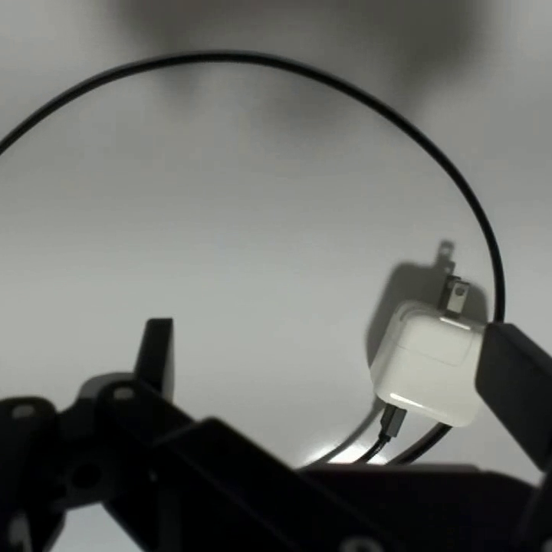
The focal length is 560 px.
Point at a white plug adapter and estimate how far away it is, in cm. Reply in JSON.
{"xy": [425, 363], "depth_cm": 24.6}
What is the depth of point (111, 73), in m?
0.268
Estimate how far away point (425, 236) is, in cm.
26.6
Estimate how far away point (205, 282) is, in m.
0.283
